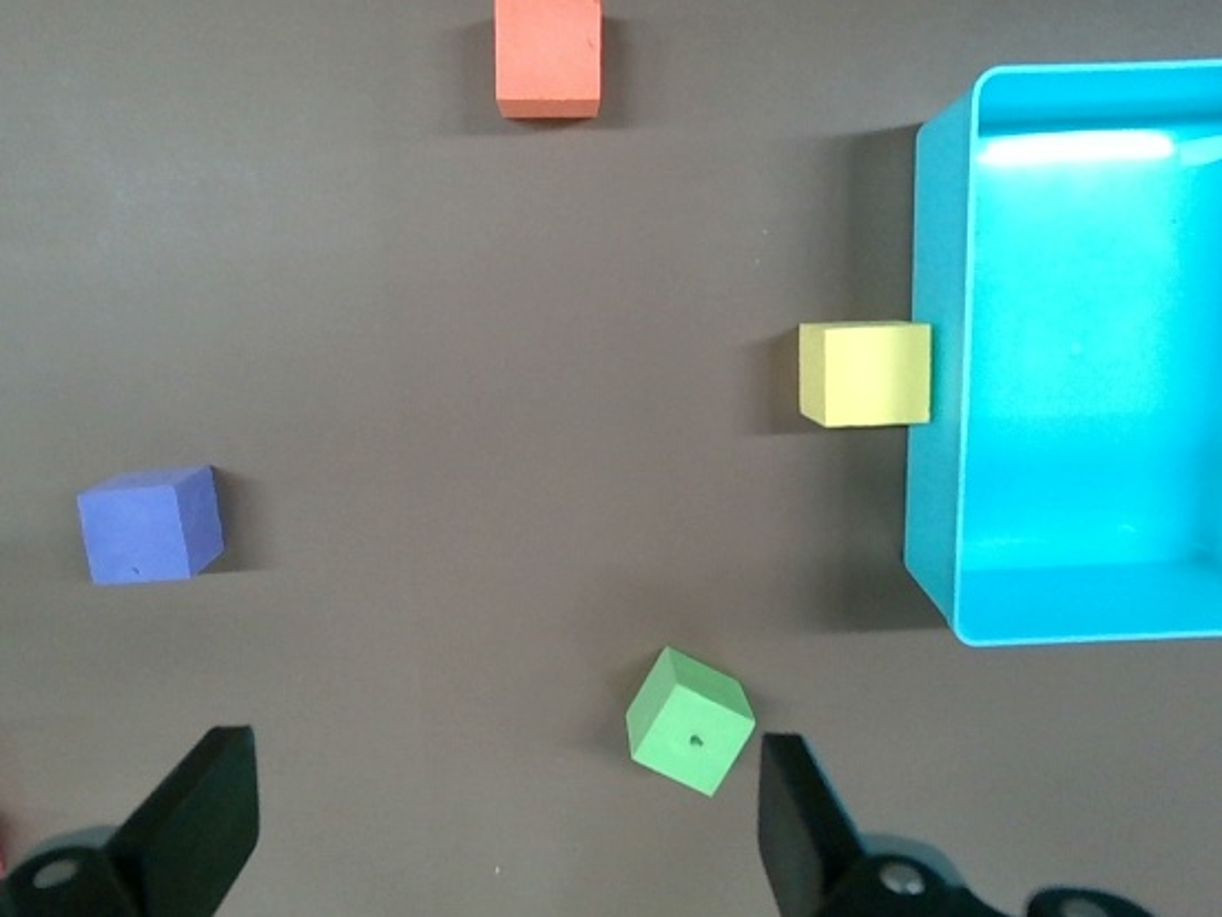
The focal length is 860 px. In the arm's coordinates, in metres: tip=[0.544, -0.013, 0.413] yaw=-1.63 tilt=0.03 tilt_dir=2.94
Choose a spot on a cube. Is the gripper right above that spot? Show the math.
Cube: at (151, 523)
Where the gripper would land: (553, 435)
Gap right in the image ≈ -0.248 m
Gap up in the image ≈ -0.044 m
Image right, in the arm's axes = (cos(yaw), sin(yaw)) = (cos(-1.63), sin(-1.63)) = (-0.059, -0.998)
Image up, in the arm's axes = (-sin(yaw), cos(yaw)) = (0.998, -0.059)
Move = gap right × image right + gap up × image up = -0.248 × (-0.059, -0.998) + (-0.044) × (0.998, -0.059) = (-0.029, 0.250) m
Target = tip + move = (0.544, -0.013) + (-0.029, 0.250) = (0.515, 0.237) m
Length of the move = √((-0.029)² + 0.250²) = 0.252 m
Lined up (within 0.02 m)? 0.252 ≥ 0.02, so no
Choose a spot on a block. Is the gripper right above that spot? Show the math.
Block: at (687, 718)
Where the gripper would land: (553, 435)
Gap right in the image ≈ 0.085 m
Gap up in the image ≈ -0.179 m
Image right, in the arm's axes = (cos(yaw), sin(yaw)) = (cos(-1.63), sin(-1.63)) = (-0.059, -0.998)
Image up, in the arm's axes = (-sin(yaw), cos(yaw)) = (0.998, -0.059)
Move = gap right × image right + gap up × image up = 0.085 × (-0.059, -0.998) + (-0.179) × (0.998, -0.059) = (-0.184, -0.074) m
Target = tip + move = (0.544, -0.013) + (-0.184, -0.074) = (0.360, -0.087) m
Length of the move = √((-0.184)² + (-0.074)²) = 0.198 m
Lined up (within 0.02 m)? 0.198 ≥ 0.02, so no
